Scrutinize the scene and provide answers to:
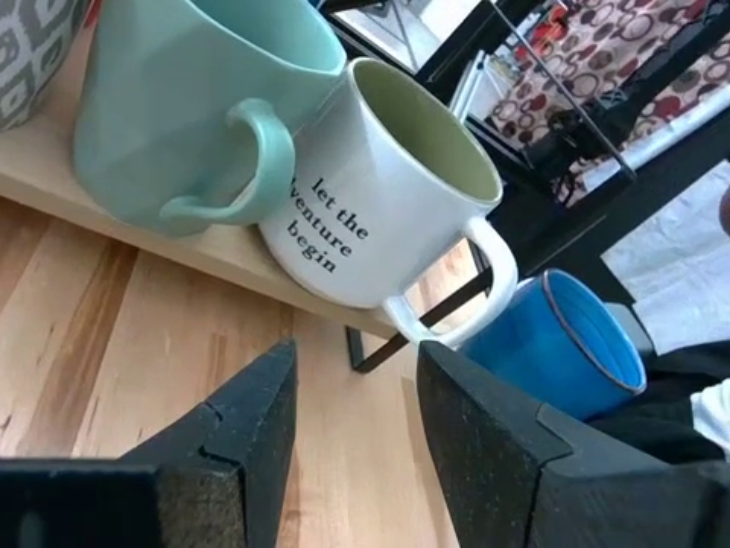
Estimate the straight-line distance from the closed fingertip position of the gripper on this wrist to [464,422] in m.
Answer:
0.032

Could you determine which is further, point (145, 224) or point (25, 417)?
point (145, 224)

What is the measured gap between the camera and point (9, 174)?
0.177m

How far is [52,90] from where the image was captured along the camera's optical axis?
0.719 feet

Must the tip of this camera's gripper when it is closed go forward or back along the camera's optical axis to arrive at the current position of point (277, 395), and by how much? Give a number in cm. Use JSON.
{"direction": "back", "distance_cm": 3.3}

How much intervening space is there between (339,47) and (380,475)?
214 mm

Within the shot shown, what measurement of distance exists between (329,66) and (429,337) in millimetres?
134

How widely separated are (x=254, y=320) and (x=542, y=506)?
0.235 metres

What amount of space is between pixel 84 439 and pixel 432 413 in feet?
0.503

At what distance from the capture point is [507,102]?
12.053 feet

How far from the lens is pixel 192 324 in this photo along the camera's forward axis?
0.819 feet

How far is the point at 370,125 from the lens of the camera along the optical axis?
191mm

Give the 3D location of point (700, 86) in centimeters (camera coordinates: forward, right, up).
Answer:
(246.3, 157.2, 88.5)

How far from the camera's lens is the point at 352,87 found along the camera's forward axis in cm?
19.9

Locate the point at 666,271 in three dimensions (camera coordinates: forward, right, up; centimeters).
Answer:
(222.3, 128.7, 0.9)

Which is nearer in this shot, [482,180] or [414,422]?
[482,180]

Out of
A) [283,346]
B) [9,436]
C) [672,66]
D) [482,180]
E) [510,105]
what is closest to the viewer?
[283,346]

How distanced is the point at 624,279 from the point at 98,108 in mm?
2535

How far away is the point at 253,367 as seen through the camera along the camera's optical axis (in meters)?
0.087

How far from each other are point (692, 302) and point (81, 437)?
2404mm

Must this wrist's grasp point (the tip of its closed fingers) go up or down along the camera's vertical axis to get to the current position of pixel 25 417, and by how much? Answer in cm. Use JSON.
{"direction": "down", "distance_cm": 3.4}

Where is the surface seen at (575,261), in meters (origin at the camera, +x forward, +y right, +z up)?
(2.590, 1.057, 0.064)

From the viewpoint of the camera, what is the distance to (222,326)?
0.859 ft

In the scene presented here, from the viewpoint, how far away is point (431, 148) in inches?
10.82

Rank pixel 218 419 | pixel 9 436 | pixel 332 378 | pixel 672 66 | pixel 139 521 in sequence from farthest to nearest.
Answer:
pixel 672 66, pixel 332 378, pixel 9 436, pixel 218 419, pixel 139 521

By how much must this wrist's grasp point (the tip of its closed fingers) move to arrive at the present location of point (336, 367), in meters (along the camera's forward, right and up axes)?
(0.191, -0.018, -0.037)

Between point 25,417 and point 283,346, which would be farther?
point 25,417
